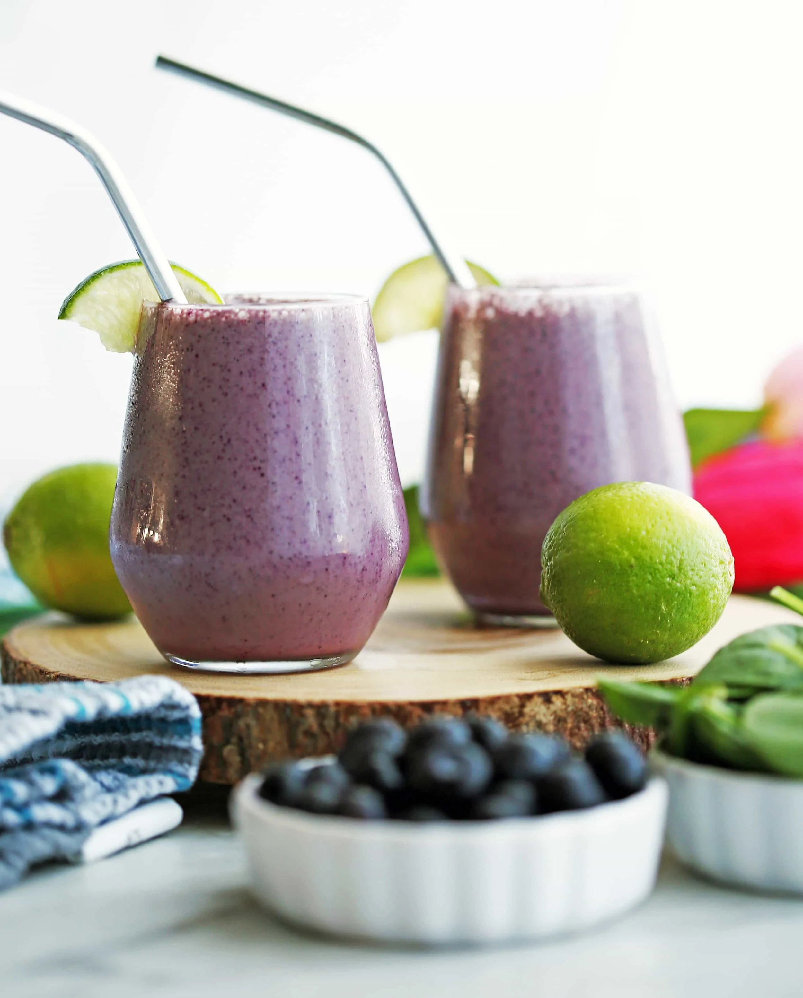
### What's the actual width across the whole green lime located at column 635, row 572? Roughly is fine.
About 2 inches, judging by the image.

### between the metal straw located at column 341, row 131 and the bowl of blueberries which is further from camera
I'd go with the metal straw.

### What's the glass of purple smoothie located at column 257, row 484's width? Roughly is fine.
3 inches or so.

